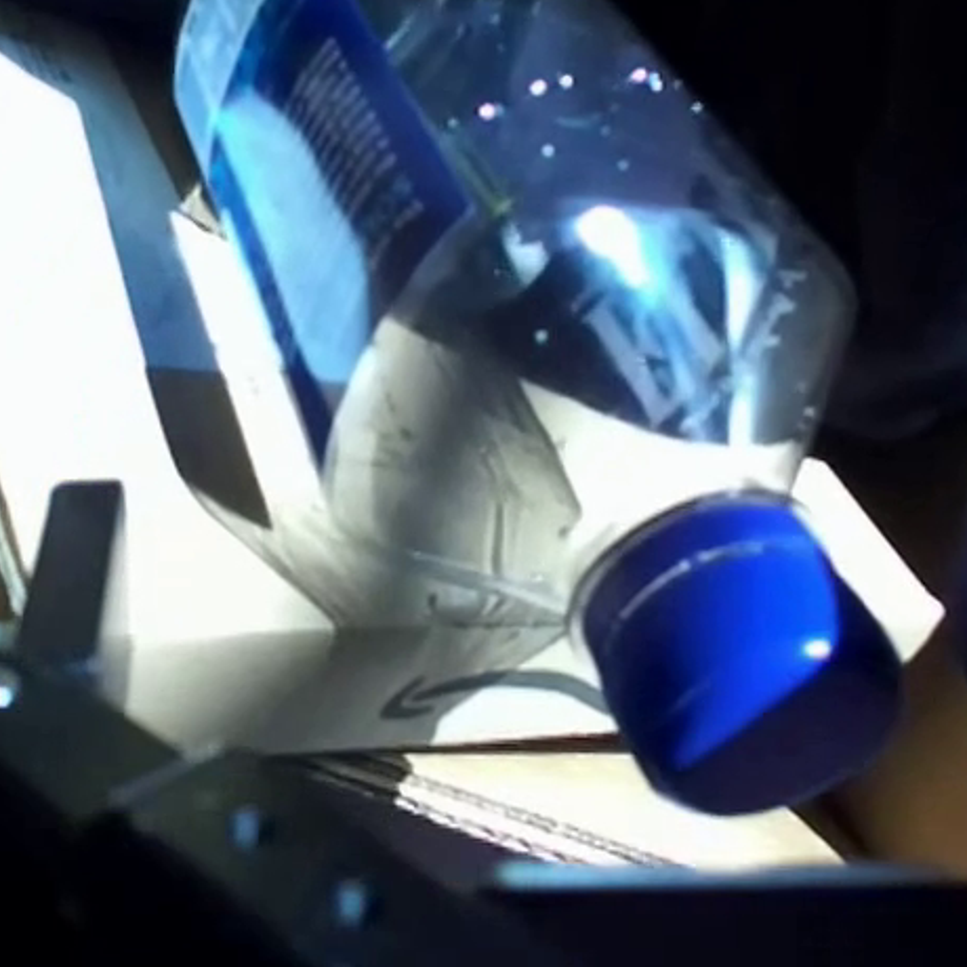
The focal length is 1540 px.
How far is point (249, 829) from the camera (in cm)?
9.2
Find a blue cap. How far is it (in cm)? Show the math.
Location: (749, 669)
Opposite edges: (645, 524), (821, 789)
Size in pixels = sqrt((821 - 645)**2 + (789 - 524)**2) = 318 px
Actual size ~ 3.3 cm
Distance from the camera = focal length * actual size / size in pixels = 1540 * 3.3 / 318 = 16.0 cm
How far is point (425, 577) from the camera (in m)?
0.21
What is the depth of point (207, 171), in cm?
25.8
